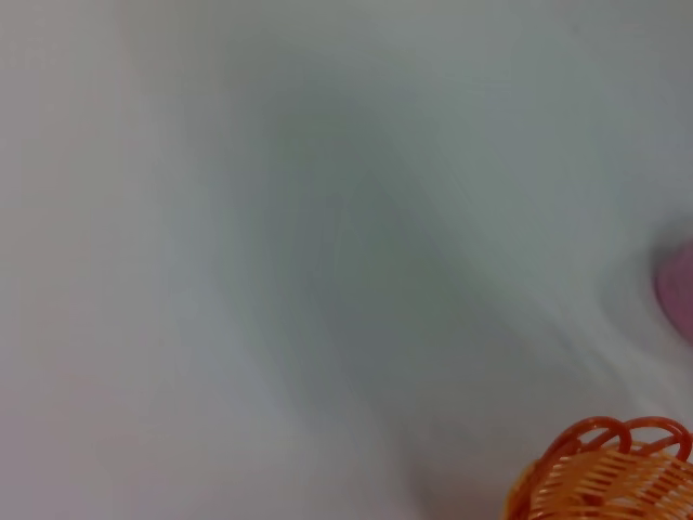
* **depth of pixel [306, 163] (meters):** 0.32
* **pixel [75, 456] / pixel [76, 151] distance (meters):** 0.13
* **pixel [306, 163] / pixel [393, 385] distance (meters):** 0.11
* **pixel [395, 205] range from camera (meters):** 0.32
* **pixel [524, 260] depth from viewpoint (meters):** 0.33
